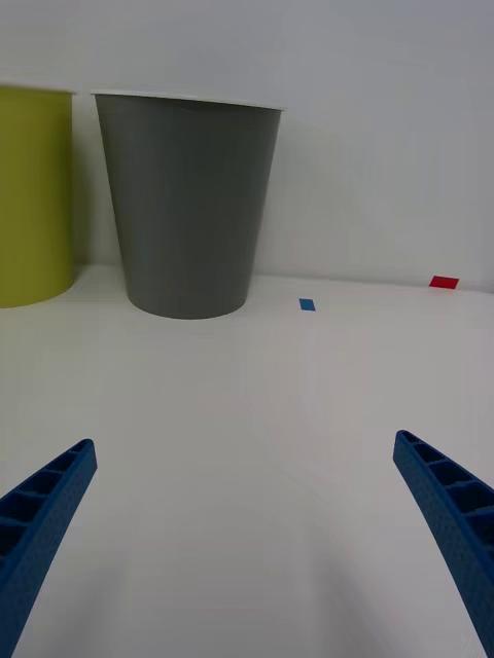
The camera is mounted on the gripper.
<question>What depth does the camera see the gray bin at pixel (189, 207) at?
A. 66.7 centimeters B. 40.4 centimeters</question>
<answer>B</answer>
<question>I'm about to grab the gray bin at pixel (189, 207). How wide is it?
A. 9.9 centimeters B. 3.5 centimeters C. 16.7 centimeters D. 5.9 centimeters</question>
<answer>C</answer>
